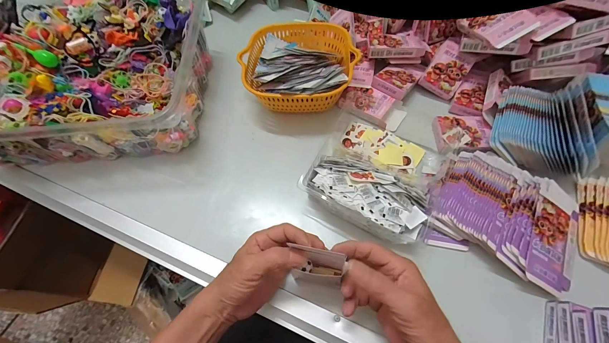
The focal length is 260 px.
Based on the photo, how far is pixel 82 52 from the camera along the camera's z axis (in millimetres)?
452

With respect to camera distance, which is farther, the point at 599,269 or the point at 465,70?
the point at 465,70

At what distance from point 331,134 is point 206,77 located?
1.033 ft

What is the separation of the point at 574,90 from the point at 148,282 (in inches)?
41.15

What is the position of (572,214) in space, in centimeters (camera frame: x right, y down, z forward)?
(39.4, 6.3, 38.3)

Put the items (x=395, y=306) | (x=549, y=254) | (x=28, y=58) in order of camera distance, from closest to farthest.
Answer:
(x=395, y=306)
(x=549, y=254)
(x=28, y=58)

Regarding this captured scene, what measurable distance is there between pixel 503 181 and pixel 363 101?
0.842ft

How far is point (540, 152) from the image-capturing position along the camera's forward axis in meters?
0.391

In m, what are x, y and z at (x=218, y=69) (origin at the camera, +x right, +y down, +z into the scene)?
(-0.196, -0.231, 0.593)

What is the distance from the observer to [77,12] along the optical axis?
47.4 cm

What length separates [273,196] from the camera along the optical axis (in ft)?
1.466

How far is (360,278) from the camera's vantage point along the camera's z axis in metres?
0.252

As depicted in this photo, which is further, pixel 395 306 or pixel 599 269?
pixel 599 269

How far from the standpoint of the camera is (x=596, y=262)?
13.71 inches

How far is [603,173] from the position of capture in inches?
16.21

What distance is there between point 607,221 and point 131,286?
1020mm

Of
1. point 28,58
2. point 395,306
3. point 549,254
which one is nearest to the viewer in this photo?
point 395,306

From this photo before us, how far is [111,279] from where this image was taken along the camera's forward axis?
0.755m

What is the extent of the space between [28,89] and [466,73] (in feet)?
2.425

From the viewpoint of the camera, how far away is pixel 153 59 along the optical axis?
505 millimetres

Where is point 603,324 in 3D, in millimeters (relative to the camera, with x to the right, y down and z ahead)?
(298, 153, 260)

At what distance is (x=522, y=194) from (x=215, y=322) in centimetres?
43.9

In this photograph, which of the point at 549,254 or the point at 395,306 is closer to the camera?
the point at 395,306
